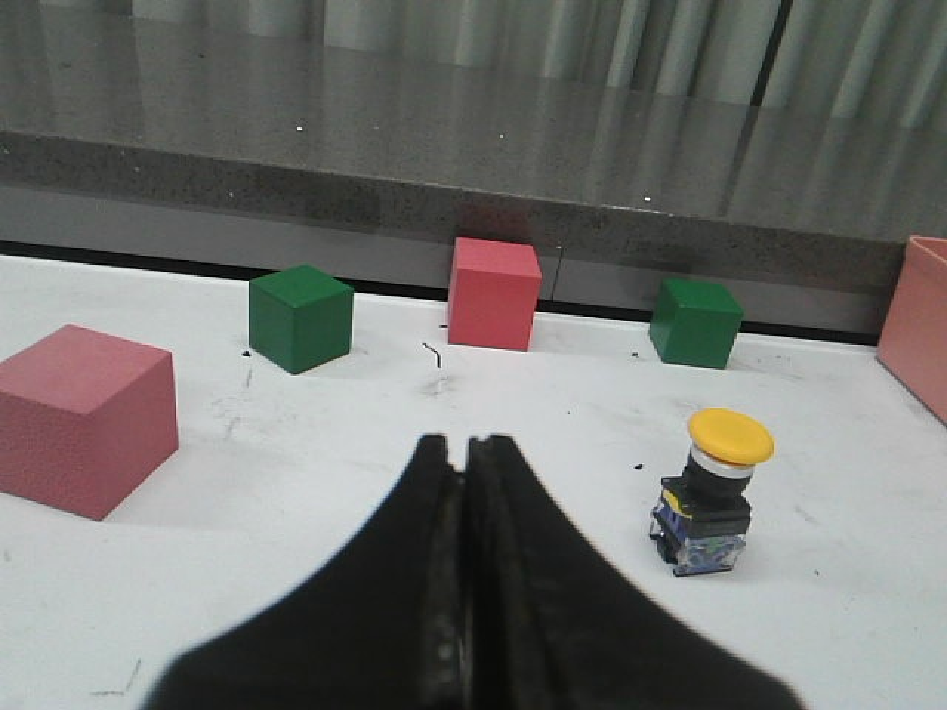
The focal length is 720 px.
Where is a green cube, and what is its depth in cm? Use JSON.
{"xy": [301, 309], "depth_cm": 44.3}
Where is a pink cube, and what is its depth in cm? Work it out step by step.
Pixel: (86, 395)
Opposite edges: (88, 330), (88, 516)
Apparent size = 516 - 330 = 186 px
Actual size ~ 8.9 cm
Depth = focal length * actual size / apparent size = 720 * 8.9 / 186 = 34.5 cm
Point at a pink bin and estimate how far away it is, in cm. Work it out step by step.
Pixel: (912, 348)
Opposite edges: (912, 237), (912, 391)
Apparent size = 391 - 237 = 154 px
Actual size ~ 11.6 cm
Depth = focal length * actual size / apparent size = 720 * 11.6 / 154 = 54.2 cm
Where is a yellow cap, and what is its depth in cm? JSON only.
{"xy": [728, 435], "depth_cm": 32.9}
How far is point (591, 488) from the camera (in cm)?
40.1
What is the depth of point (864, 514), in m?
0.415
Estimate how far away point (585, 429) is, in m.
0.451
